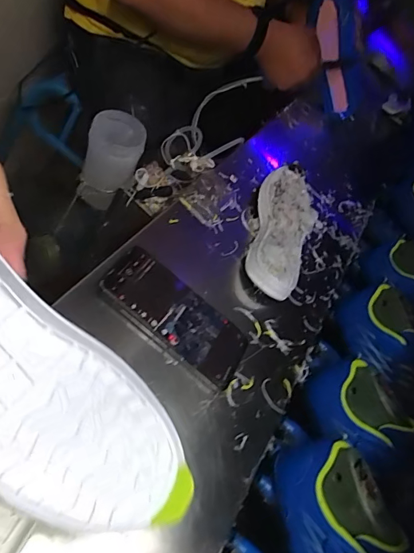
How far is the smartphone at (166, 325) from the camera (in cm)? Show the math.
Edges: (112, 265), (236, 369)
Real size parallel to the image plane ~ 16.3 cm
Size in pixels = sqrt((236 - 112)**2 + (369 - 265)**2) = 162 px
Focal length ~ 420 px
Depth = focal length * real size / size in pixels = 420 * 16.3 / 162 = 42.3 cm
